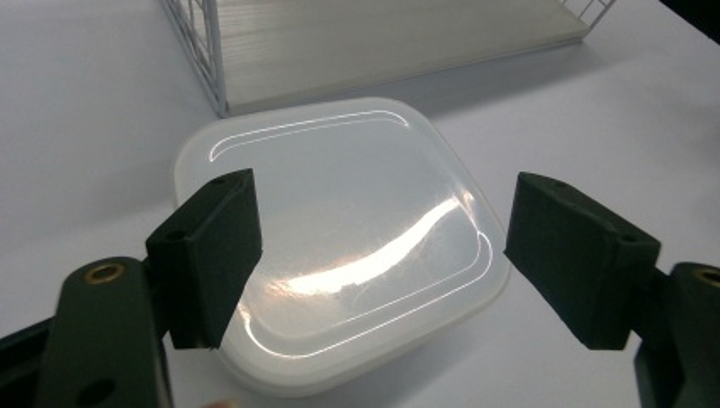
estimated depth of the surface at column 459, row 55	31cm
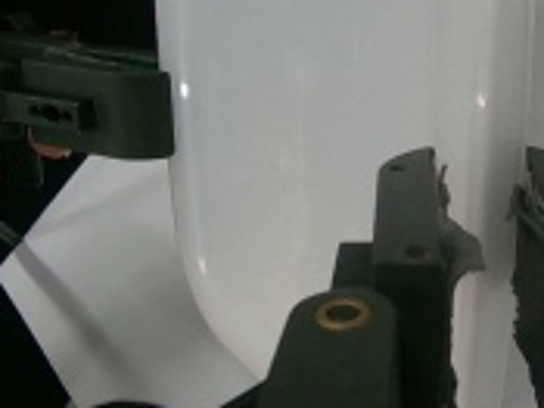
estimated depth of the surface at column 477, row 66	9cm
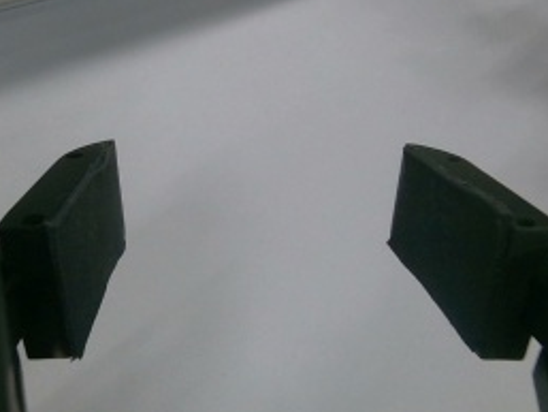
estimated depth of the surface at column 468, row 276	9cm
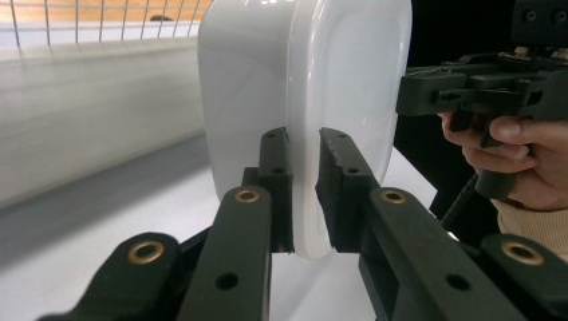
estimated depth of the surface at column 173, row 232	27cm
